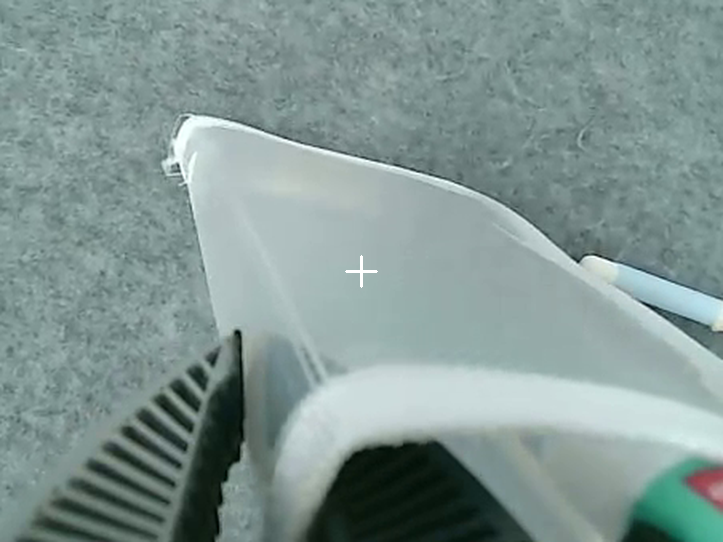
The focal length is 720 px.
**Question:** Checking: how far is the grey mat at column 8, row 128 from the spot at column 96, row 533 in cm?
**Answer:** 22.6

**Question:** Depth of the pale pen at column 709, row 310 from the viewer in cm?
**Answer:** 30.6

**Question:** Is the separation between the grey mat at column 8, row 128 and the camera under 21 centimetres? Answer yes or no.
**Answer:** No.

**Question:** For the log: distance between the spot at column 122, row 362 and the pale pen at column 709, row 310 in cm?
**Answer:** 23.6

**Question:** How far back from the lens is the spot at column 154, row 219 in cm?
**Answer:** 27.1

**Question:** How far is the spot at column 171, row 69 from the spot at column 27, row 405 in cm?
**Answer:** 13.9

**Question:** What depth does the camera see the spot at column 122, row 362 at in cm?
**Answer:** 25.9

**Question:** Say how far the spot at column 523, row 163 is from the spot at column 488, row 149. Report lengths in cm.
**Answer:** 1.6

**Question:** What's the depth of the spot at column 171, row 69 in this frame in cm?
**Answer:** 28.4

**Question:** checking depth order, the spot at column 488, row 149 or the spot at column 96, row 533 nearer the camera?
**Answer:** spot at column 96, row 533

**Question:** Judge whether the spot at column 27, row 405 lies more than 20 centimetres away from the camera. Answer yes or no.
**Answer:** Yes.

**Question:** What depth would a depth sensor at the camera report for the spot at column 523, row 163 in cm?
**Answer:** 30.5

